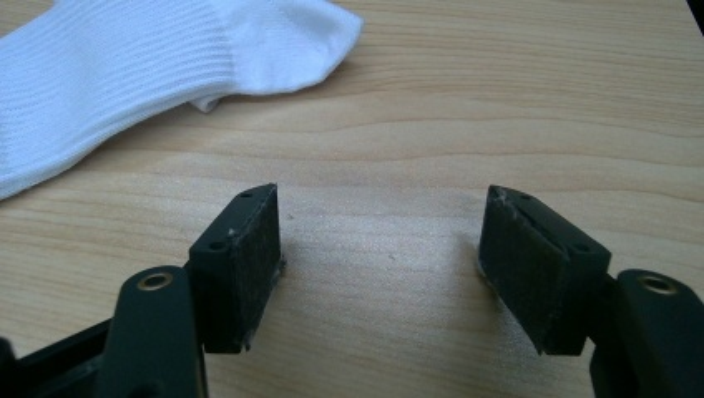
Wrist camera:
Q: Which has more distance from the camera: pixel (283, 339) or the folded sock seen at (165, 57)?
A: the folded sock seen at (165, 57)
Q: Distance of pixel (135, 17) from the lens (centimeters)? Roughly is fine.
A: 13 cm
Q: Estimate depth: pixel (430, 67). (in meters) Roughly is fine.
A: 0.14 m
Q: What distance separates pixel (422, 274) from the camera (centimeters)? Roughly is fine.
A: 10 cm
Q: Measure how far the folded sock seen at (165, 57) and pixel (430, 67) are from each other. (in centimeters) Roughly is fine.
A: 10 cm
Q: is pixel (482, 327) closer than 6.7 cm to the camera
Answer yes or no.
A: no
